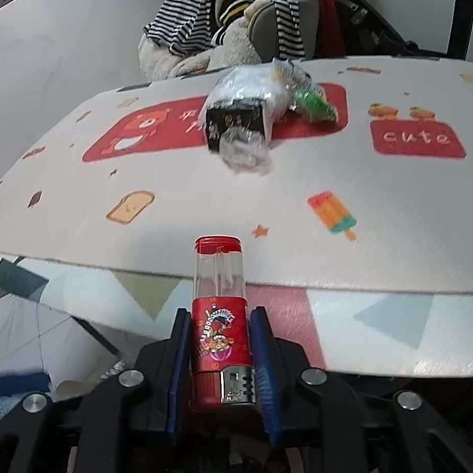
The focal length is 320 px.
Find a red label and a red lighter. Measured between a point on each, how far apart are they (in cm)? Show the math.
Red label: at (221, 332), depth: about 11.8 cm
Red lighter: at (221, 358), depth: about 11.1 cm
Difference across the image: about 0.8 cm
Depth difference = 11.8 - 11.1 = 0.7 cm
Distance = sqrt(difference across the image^2 + depth difference^2) = sqrt(0.8^2 + 0.7^2) = 1.1 cm
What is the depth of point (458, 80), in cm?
33.4
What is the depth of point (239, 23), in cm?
66.5
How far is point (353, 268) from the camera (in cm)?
17.9
